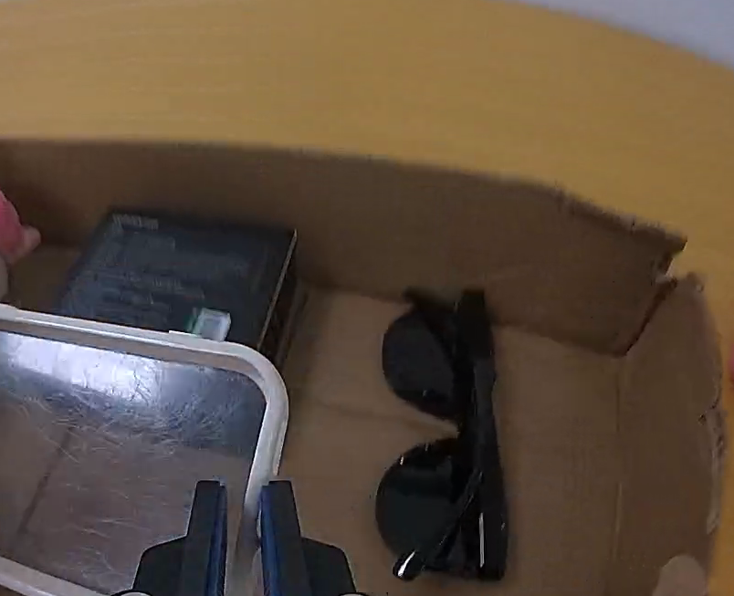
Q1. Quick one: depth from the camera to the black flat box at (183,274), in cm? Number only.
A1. 24.0

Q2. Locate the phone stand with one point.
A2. No phone stand visible

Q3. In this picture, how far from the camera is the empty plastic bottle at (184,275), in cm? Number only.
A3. Not in the image

